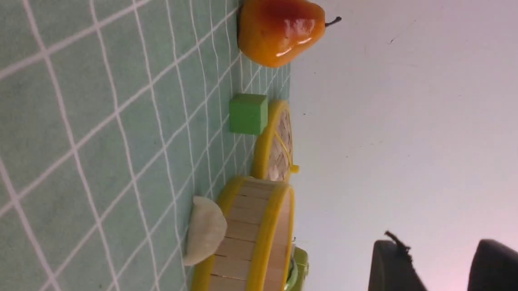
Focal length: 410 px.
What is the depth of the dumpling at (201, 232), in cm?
37.6
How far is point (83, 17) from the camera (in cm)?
19.6
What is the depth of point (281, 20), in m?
0.406
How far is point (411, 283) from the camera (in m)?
0.093
